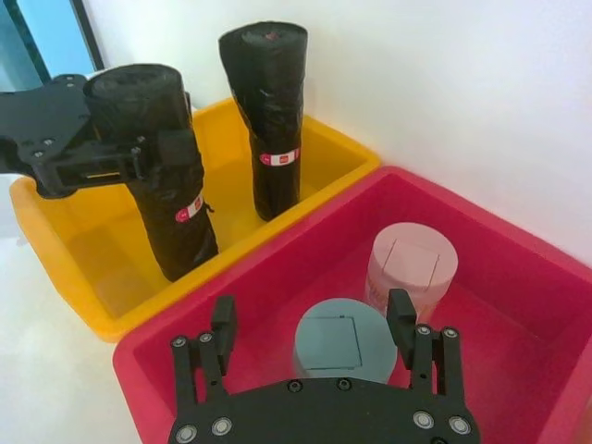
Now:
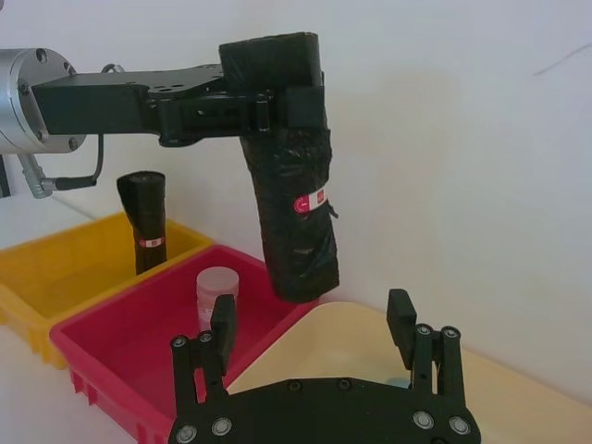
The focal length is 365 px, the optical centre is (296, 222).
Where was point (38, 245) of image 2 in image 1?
hidden
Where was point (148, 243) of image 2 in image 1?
[274, 160]
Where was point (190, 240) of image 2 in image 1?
[338, 153]
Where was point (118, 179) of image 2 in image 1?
[222, 39]
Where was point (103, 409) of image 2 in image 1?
out of view
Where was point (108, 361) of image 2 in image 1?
hidden
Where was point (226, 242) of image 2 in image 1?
[405, 162]
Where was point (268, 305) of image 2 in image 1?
[480, 285]
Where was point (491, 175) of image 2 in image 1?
out of view
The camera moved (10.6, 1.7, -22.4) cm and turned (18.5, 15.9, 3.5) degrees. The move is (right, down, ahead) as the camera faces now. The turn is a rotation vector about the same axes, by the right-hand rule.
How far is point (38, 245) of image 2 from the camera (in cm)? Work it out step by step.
Same point in image 1: hidden, so can't triangulate
Estimated depth ≈ 48.5 cm
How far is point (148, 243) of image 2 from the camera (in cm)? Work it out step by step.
Same point in image 1: (274, 160)
Lens distortion: small
Without the rotation = (274, 160) rotated by (-18.5, -15.9, -3.5) degrees = (167, 284)
Shift in y = 284 - 243 = 41 px
Pixels from centre = 284 - 222 = 62 px
Depth = (focal length · move down - pixels from centre · move ahead) / shift = (365 · 1.7 - 62 · (-22.4)) / 41 = (620.5 - (-1388.8)) / 41 = 2009.3 / 41 = 49.0 cm
